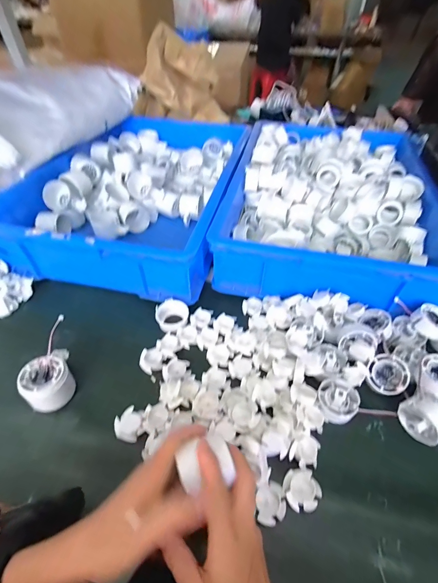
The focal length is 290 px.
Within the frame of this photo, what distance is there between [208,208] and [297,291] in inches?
8.52

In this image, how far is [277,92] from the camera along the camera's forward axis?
3.912 ft

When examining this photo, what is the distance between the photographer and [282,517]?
0.308m

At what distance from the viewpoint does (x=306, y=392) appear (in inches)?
15.22

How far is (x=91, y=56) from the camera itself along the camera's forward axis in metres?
1.507

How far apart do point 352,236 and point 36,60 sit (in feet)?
4.569

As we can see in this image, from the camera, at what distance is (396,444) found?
42.0 cm

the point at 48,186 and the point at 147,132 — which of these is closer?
the point at 48,186

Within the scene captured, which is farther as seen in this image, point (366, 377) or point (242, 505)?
point (366, 377)

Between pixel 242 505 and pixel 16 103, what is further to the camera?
pixel 16 103

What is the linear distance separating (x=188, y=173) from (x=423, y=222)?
55.8cm

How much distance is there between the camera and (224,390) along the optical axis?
16.42 inches

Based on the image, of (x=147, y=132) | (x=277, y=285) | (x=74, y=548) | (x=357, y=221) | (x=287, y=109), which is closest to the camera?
(x=74, y=548)

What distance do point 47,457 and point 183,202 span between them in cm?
54.4

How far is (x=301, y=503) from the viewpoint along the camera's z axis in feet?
1.039

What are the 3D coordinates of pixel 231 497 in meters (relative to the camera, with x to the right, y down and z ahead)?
(0.011, 0.178, 0.246)

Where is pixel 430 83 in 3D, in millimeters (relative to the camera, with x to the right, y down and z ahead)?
(928, -908, 1300)

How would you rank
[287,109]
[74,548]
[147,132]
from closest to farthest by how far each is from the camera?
[74,548] → [147,132] → [287,109]

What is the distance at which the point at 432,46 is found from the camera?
1271mm

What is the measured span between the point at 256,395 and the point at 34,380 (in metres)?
0.290

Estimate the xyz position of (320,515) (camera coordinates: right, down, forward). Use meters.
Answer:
(0.111, 0.245, 0.310)

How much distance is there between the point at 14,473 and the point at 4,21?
4.277 feet

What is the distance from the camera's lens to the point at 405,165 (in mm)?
779
